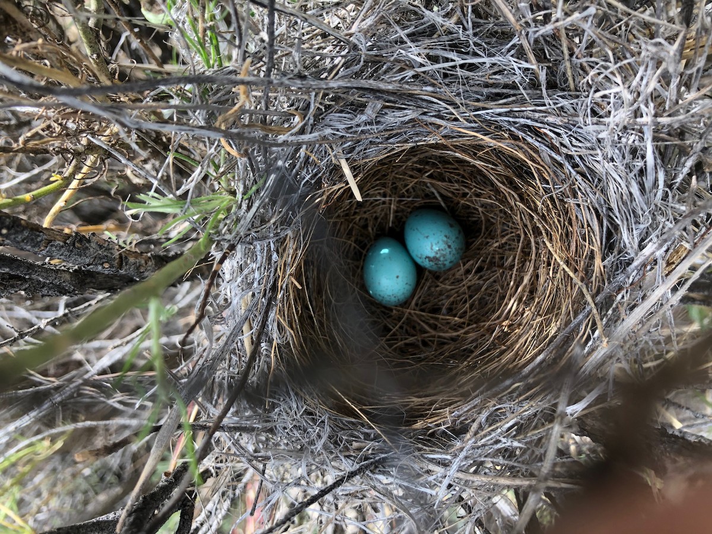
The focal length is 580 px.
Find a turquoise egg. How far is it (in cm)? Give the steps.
Pixel: (388, 272)
Opposite edges: (381, 237), (396, 305)
Size in pixels = sqrt((396 - 381)^2 + (305 - 237)^2) = 70 px
Actual size ≈ 2.2 cm
Depth = focal length * actual size / size in pixels = 580 * 2.2 / 70 = 18.2 cm
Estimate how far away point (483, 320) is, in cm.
18.2
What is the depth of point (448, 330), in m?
0.186
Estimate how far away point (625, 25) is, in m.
0.121
